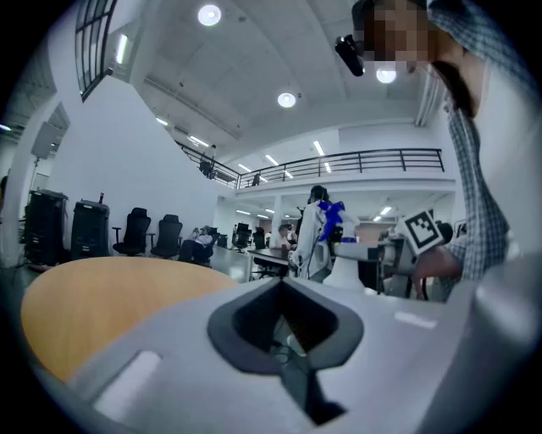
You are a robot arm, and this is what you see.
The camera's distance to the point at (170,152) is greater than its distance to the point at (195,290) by 149cm.
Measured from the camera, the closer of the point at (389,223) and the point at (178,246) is the point at (178,246).
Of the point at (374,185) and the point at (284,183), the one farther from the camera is the point at (284,183).
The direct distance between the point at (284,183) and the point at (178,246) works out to 303cm.
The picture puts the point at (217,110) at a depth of 335cm.
